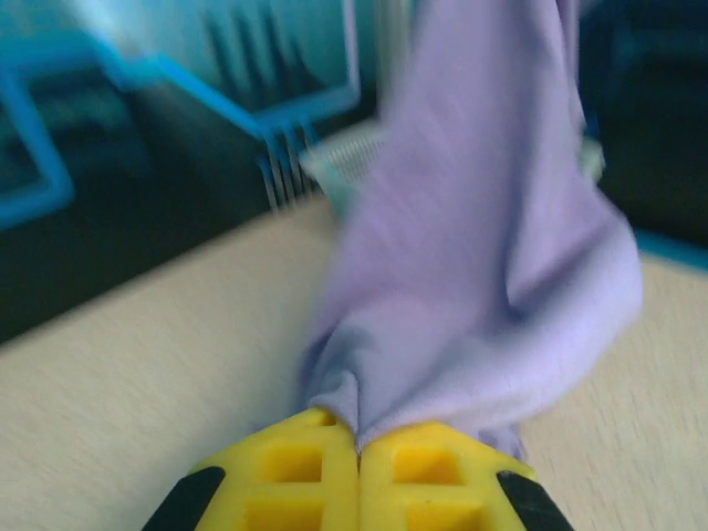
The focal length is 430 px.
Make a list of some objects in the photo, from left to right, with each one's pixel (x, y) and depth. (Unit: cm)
- blue metal frame: [20, 62], 42.5 cm
- blue metal frame: [262, 125], 63.9 cm
- white plastic basket: [340, 163], 66.0 cm

